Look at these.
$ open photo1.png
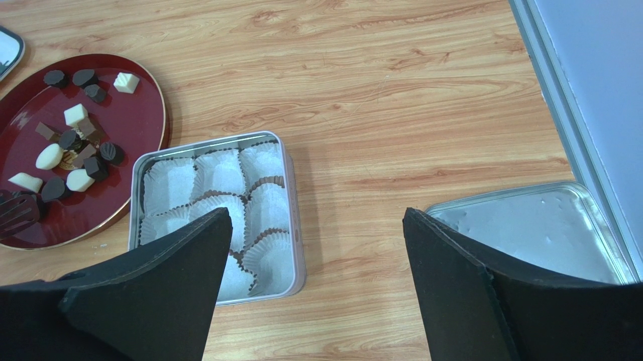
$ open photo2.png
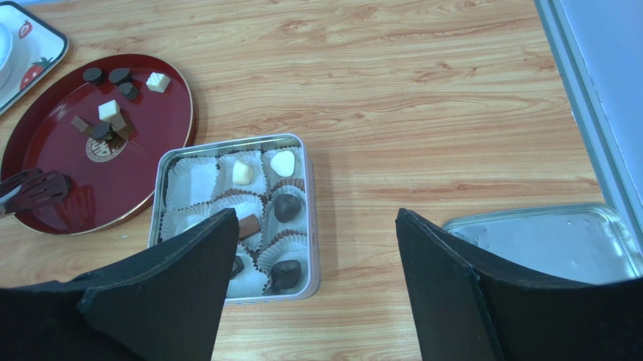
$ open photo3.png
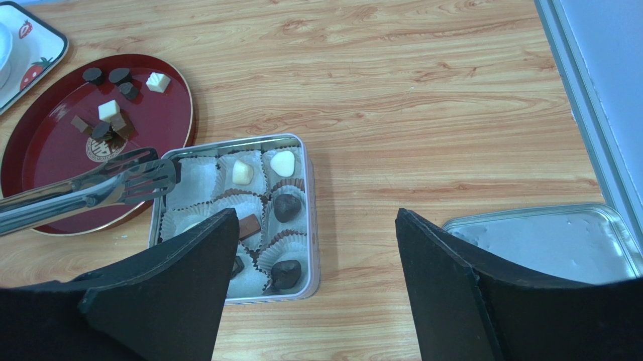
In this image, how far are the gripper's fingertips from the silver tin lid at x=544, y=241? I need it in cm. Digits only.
31.6
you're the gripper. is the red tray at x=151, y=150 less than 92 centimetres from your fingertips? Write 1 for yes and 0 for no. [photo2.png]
1
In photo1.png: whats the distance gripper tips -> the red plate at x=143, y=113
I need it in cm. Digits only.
42.7
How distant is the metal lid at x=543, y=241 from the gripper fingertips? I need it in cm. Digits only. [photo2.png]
31.6
